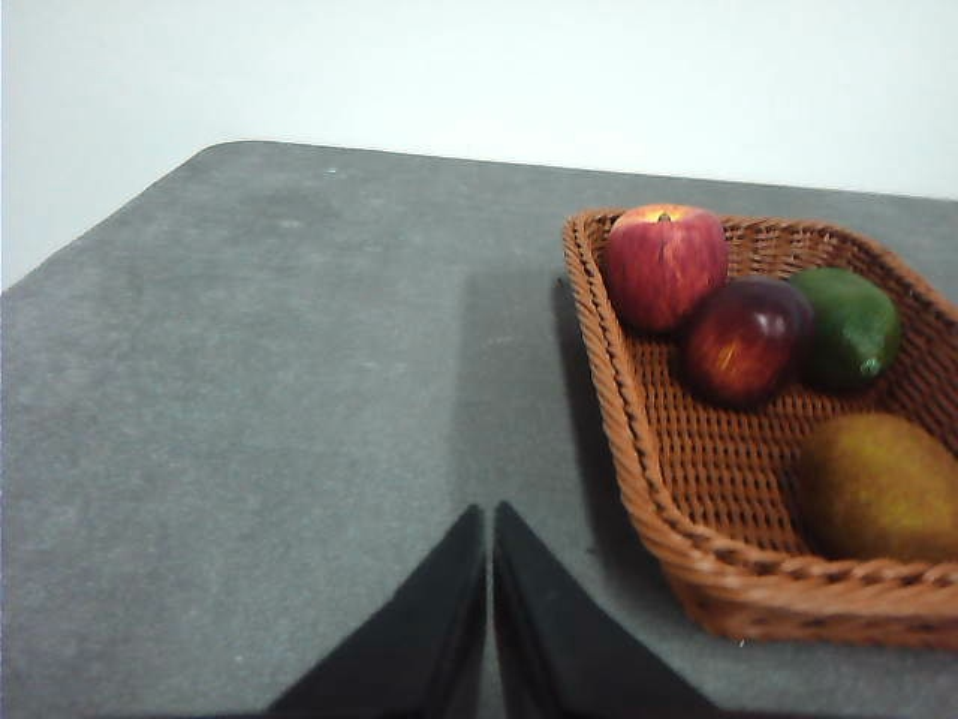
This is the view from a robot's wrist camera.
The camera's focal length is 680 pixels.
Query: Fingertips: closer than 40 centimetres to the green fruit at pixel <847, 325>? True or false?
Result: True
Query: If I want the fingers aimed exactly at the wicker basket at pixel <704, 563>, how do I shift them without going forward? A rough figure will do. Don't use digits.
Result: Right by six centimetres / down by five centimetres
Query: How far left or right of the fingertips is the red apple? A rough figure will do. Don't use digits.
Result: Right by nine centimetres
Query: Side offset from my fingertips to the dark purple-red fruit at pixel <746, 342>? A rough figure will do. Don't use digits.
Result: Right by twelve centimetres
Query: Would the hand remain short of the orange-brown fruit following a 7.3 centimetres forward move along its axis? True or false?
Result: True
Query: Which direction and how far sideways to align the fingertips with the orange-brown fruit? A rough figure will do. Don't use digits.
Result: Right by fourteen centimetres
